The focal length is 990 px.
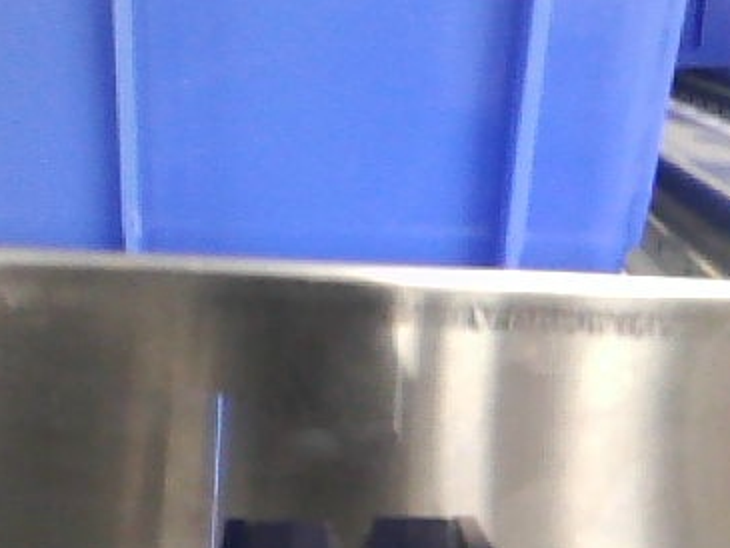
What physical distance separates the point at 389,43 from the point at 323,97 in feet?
0.05

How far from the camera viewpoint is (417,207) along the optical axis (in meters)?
0.20

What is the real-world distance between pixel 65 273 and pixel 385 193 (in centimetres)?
6.6

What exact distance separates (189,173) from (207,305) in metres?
0.03

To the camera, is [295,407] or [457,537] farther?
[295,407]

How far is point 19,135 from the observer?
20.1 centimetres

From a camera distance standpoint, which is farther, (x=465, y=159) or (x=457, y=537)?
(x=465, y=159)

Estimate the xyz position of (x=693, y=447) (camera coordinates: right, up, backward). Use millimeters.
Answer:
(63, -33, -191)

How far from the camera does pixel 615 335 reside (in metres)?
0.19

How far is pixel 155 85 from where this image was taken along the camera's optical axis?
0.647ft

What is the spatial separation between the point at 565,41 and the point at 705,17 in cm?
56.3

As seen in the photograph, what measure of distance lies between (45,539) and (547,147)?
5.04 inches

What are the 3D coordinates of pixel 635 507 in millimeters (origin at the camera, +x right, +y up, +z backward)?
(53, -46, -194)

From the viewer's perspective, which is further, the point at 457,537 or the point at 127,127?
the point at 127,127

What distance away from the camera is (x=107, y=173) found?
0.20 meters

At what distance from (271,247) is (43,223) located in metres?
0.05

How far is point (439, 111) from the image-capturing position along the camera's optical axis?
0.20m

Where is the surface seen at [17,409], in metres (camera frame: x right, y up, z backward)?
(-0.067, -0.026, -0.190)

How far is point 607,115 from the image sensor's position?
20.4 cm

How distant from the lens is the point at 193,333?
7.52 inches

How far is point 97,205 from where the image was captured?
7.98 inches
